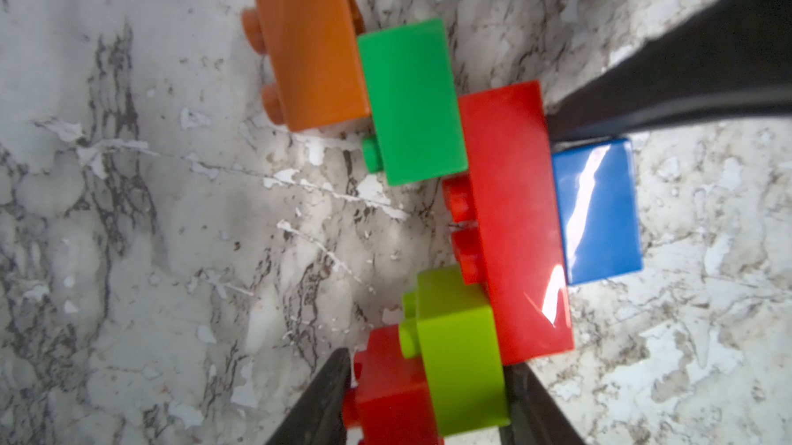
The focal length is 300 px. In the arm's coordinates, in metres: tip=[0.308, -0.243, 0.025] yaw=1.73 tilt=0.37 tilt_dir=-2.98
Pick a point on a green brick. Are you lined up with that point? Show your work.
Green brick: pixel (450, 331)
Going straight down, the gripper lands at: (421, 360)
Gap right in the picture ≈ 0.007 m
Gap up in the picture ≈ 0.021 m
Picture right, in the arm's axes = (cos(yaw), sin(yaw)) = (cos(1.73), sin(1.73)) = (-0.159, 0.987)
Picture up, in the arm's axes = (-sin(yaw), cos(yaw)) = (-0.987, -0.159)
Move = gap right × picture right + gap up × picture up = 0.007 × (-0.159, 0.987) + 0.021 × (-0.987, -0.159) = (-0.022, 0.004) m
Target = tip + move = (0.308, -0.243) + (-0.022, 0.004) = (0.286, -0.239) m
Length of the move = √((-0.022)² + 0.004²) = 0.022 m
Lined up (within 0.02 m)? 0.022 ≥ 0.02, so no
